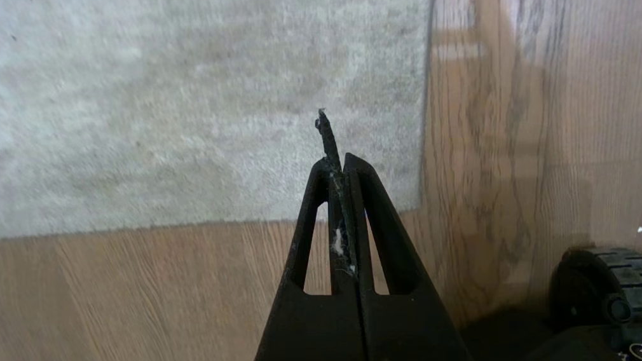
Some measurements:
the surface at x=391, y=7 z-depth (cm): 42.9
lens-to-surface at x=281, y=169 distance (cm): 48.4
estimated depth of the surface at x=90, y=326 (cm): 57.6
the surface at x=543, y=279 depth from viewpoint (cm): 56.3
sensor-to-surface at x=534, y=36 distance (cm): 45.8
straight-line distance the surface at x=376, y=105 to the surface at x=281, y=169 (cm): 13.0
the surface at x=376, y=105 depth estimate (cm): 45.7
